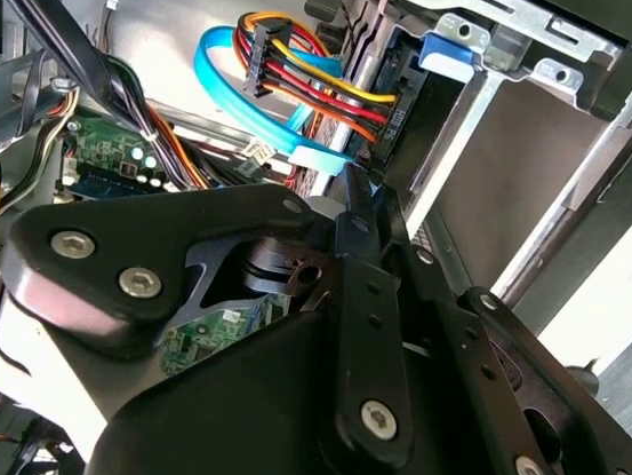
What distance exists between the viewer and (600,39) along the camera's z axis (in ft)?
0.411

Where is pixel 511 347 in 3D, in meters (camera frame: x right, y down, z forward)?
(0.045, 0.025, 0.103)

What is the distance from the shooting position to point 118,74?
0.221 meters

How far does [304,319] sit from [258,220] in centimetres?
2.6

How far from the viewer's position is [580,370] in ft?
1.473

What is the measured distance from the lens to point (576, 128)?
0.174 m

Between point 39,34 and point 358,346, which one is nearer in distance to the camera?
point 358,346

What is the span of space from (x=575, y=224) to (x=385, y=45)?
0.297 ft

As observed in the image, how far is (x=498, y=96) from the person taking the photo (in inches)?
10.31

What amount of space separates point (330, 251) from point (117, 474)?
0.069 meters

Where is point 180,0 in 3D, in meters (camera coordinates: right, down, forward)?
(-0.082, -0.144, 0.273)

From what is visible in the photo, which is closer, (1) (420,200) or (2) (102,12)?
(1) (420,200)

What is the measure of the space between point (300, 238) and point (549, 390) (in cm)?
6.5

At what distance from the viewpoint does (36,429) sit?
355 mm

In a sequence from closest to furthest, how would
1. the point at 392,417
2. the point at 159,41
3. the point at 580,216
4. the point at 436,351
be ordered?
1. the point at 392,417
2. the point at 436,351
3. the point at 580,216
4. the point at 159,41

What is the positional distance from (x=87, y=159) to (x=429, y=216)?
237 mm

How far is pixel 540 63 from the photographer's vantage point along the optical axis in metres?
0.139

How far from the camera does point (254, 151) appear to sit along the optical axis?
0.880 feet

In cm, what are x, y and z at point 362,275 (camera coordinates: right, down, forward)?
(1.0, 0.8, 9.5)

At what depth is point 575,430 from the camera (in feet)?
0.282

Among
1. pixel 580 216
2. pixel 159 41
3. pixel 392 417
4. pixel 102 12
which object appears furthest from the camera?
pixel 159 41

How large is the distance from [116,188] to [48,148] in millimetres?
50

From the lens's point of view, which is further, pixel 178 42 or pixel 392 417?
pixel 178 42
